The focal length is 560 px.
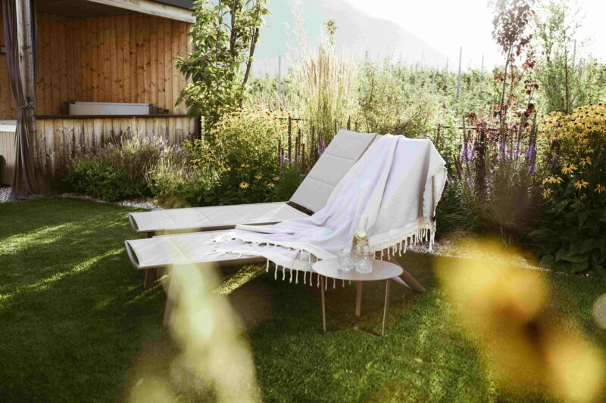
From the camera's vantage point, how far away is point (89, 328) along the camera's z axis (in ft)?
9.16

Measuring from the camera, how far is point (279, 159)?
19.0 feet

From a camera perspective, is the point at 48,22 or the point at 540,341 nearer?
the point at 540,341

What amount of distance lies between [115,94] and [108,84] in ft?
0.71

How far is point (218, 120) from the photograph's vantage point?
7.00 m

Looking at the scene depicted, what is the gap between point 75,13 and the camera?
8906 mm

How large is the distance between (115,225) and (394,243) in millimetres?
2834

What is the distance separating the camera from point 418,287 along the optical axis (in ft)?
11.0

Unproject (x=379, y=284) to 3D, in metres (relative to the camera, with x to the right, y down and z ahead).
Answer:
(0.49, 0.54, 3.59)

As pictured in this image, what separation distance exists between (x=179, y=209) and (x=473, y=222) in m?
2.31

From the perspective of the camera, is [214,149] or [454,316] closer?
[454,316]

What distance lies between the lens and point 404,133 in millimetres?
5379

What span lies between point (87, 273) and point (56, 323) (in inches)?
32.5

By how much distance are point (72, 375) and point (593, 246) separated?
10.7 ft

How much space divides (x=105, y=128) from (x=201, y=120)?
147 centimetres

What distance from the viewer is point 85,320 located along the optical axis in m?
2.88

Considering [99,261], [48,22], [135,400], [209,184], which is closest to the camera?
[135,400]

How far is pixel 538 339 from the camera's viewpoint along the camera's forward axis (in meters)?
2.77

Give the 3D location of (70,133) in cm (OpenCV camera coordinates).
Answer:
(-280, -82, 667)

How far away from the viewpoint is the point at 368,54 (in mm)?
7422

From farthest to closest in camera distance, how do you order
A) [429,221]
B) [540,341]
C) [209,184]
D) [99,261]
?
[209,184] → [99,261] → [429,221] → [540,341]

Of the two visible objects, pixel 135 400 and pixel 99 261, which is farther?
pixel 99 261

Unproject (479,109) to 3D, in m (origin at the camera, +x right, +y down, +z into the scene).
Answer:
(2.14, -1.12, 6.71)
